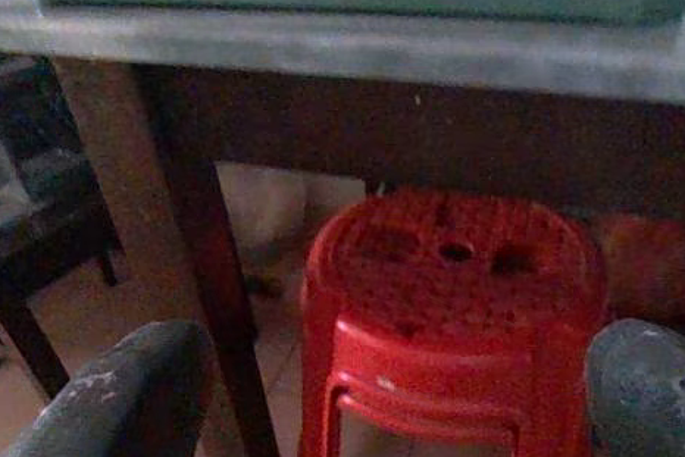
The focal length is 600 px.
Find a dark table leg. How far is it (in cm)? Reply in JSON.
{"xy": [166, 210], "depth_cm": 43.2}
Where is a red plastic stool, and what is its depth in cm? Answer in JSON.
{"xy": [454, 307], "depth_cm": 51.5}
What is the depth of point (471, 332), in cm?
49.2
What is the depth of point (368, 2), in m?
0.304
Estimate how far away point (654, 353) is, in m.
0.086
